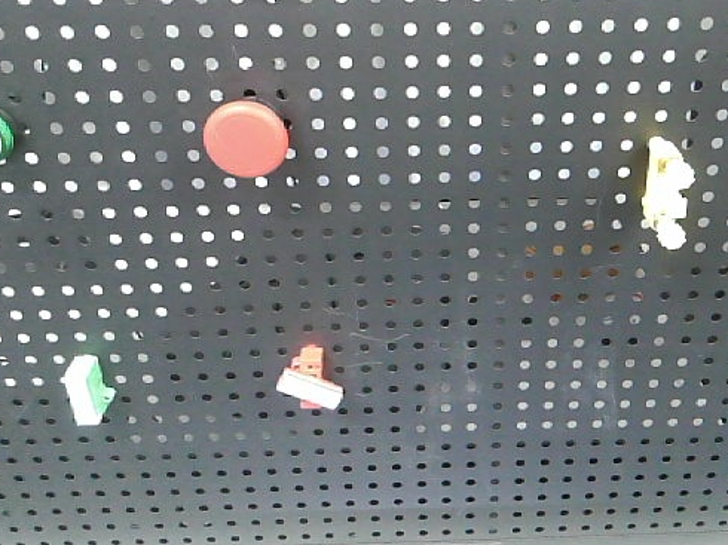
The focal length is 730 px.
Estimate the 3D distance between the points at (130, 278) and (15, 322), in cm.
7.3
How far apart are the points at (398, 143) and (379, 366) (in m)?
0.144
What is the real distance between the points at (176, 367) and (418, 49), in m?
0.238
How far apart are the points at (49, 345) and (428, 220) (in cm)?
22.9
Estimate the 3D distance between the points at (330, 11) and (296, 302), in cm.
16.5
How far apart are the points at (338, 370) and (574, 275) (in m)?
0.150
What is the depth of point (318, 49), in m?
0.348
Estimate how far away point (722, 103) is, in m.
0.374
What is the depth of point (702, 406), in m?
0.459
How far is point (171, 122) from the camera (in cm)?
36.2
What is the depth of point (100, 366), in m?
0.421
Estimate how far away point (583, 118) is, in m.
0.370
